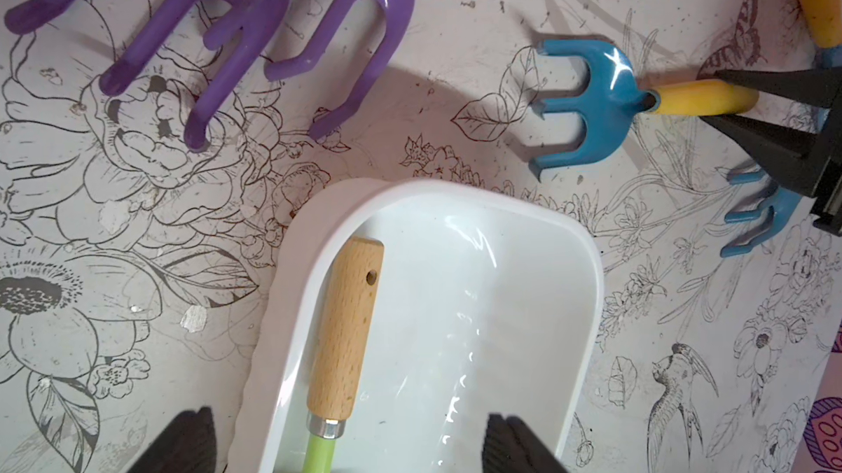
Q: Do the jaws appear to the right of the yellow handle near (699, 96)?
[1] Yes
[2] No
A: 2
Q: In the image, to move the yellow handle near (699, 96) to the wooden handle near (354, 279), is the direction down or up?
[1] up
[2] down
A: 2
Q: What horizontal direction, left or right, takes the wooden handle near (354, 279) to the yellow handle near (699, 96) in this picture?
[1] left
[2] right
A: 2
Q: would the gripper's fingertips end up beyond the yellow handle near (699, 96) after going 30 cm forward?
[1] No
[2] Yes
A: 2
